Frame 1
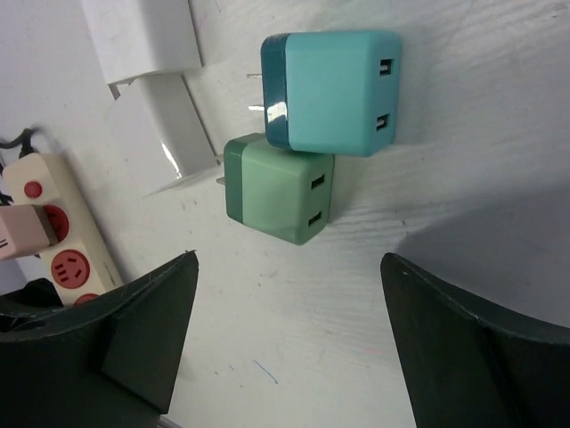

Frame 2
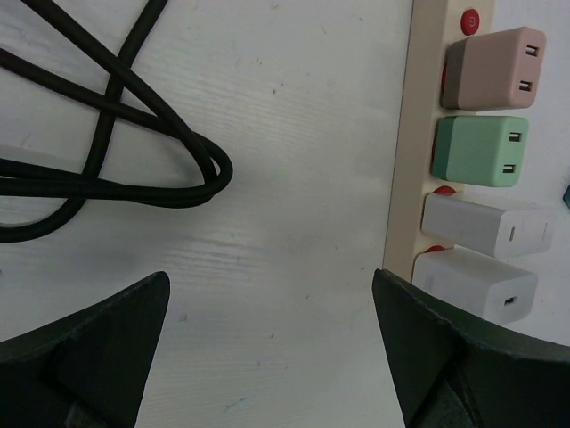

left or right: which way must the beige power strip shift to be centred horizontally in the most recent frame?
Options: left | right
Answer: left
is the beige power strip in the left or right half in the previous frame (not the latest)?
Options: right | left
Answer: left
